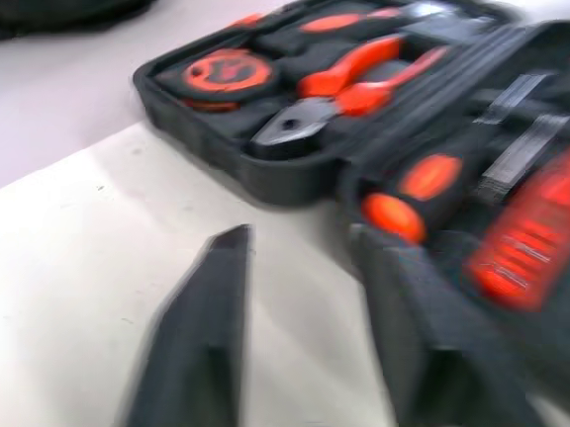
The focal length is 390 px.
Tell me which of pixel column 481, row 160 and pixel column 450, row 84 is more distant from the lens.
Between pixel column 481, row 160 and pixel column 450, row 84, the greater distance from the camera belongs to pixel column 450, row 84.
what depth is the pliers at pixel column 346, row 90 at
The pliers at pixel column 346, row 90 is at a depth of 20 centimeters.
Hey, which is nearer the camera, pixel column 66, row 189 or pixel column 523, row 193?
From the camera's viewpoint, the closer of pixel column 66, row 189 and pixel column 523, row 193 is pixel column 523, row 193.
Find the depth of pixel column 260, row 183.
The camera sees pixel column 260, row 183 at a depth of 17 centimeters.
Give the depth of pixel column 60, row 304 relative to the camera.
The camera is separated from pixel column 60, row 304 by 14 centimeters.
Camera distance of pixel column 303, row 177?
Pixel column 303, row 177 appears at a camera distance of 16 centimeters.
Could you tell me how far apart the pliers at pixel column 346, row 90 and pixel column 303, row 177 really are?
The segment joining the pliers at pixel column 346, row 90 and pixel column 303, row 177 has a length of 6 centimeters.
